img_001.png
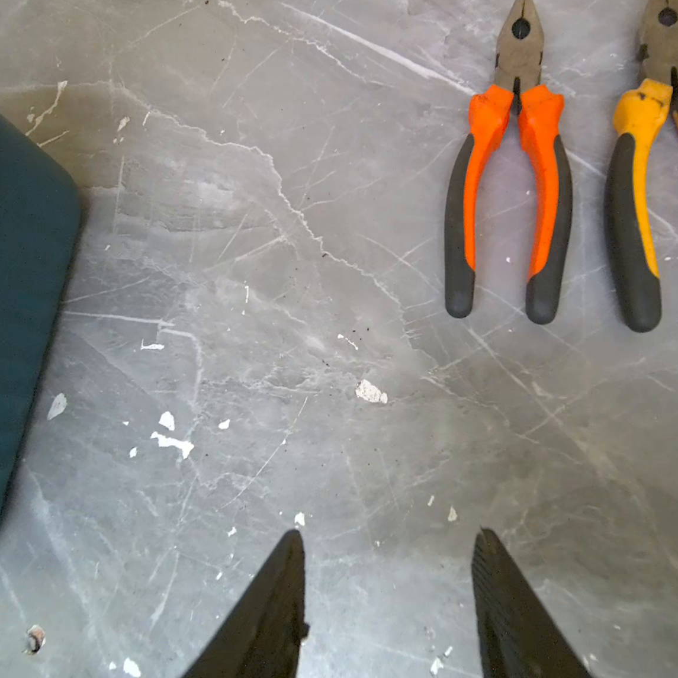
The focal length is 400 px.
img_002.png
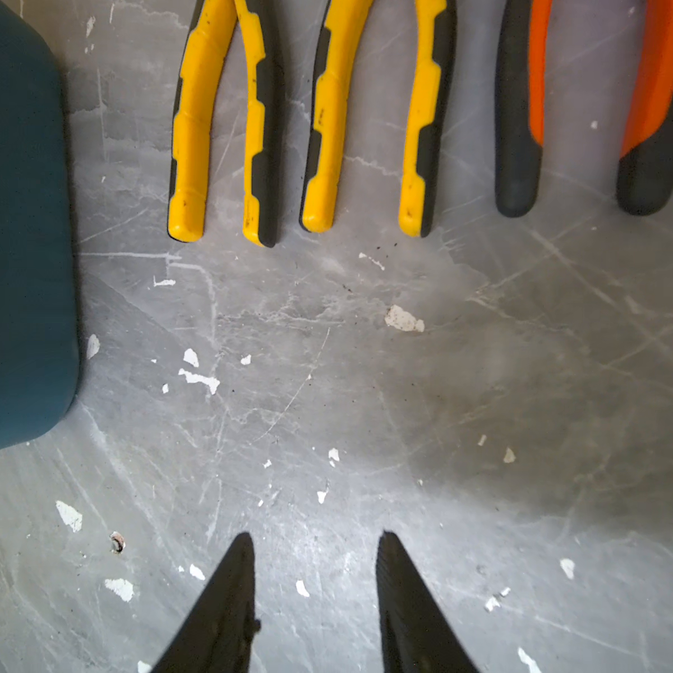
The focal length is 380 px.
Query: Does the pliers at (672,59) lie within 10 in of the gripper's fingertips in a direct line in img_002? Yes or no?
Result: yes
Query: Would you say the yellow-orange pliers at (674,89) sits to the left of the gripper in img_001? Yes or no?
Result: no
